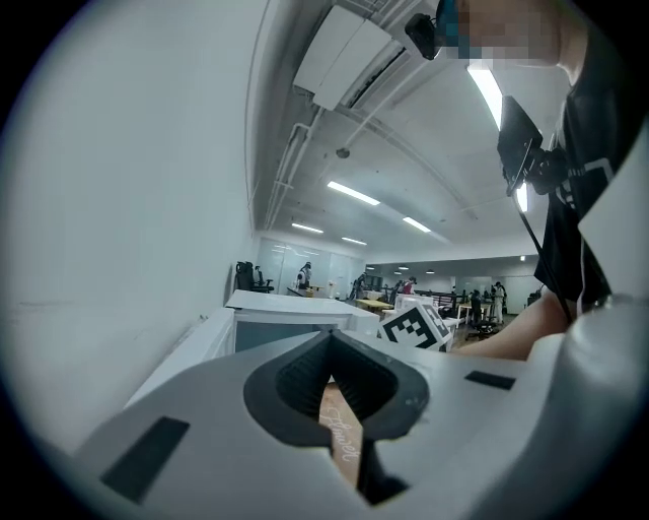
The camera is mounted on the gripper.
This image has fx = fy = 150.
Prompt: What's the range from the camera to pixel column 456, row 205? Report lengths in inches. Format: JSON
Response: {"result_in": 130.1}

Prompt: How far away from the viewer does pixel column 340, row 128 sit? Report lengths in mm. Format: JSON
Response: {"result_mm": 2125}

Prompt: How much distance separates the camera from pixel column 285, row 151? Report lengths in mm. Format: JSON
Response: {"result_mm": 1844}

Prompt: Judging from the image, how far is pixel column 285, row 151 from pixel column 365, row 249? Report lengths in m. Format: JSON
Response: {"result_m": 4.569}

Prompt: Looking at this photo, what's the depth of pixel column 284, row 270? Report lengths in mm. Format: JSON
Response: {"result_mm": 5281}

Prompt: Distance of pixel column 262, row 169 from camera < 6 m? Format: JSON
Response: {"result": true}

